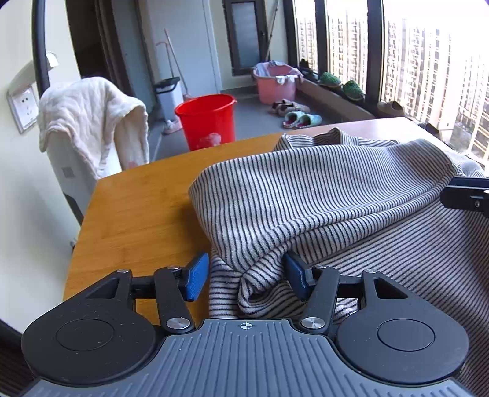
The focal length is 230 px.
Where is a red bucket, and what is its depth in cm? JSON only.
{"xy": [206, 121], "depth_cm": 109.0}
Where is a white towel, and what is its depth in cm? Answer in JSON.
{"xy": [88, 122], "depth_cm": 27.6}
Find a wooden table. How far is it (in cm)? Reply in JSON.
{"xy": [137, 208], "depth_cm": 24.3}
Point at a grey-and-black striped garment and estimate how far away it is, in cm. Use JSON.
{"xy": [321, 195], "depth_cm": 17.9}
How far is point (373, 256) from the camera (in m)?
0.153
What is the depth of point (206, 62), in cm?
202.7
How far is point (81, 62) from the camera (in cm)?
112.0
